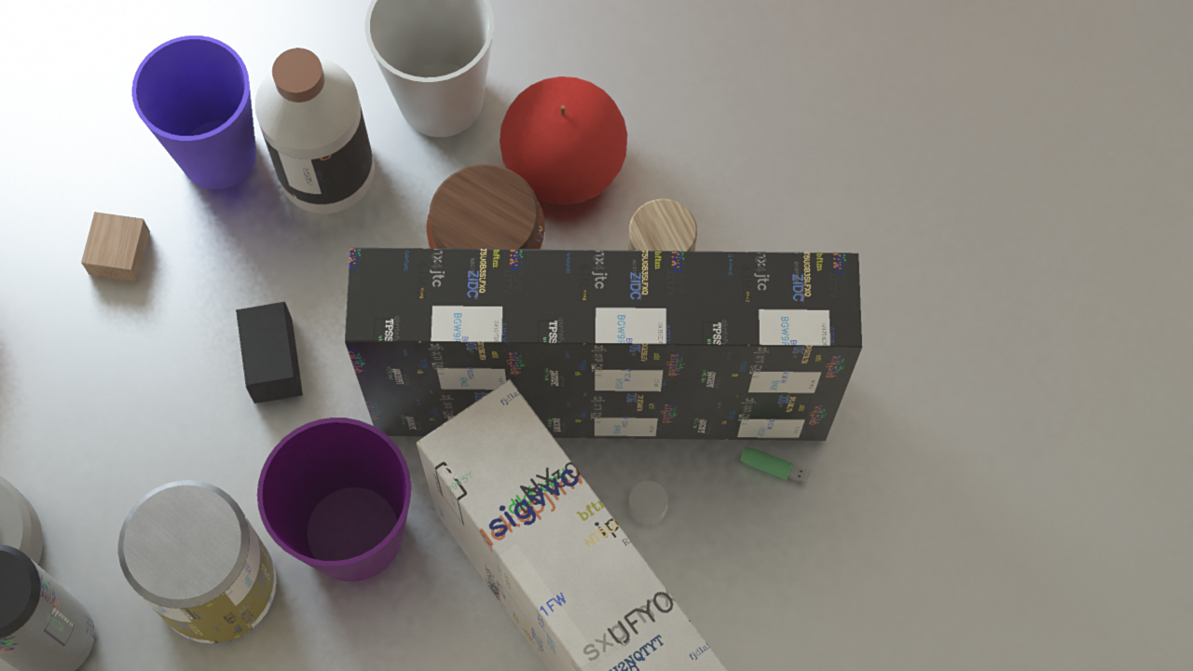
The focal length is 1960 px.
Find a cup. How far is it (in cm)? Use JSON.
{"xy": [198, 103], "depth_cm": 128.9}
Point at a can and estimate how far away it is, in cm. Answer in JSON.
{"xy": [198, 561], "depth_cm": 109.9}
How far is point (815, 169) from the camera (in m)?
1.304
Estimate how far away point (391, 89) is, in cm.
125.7
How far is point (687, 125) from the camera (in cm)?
131.5
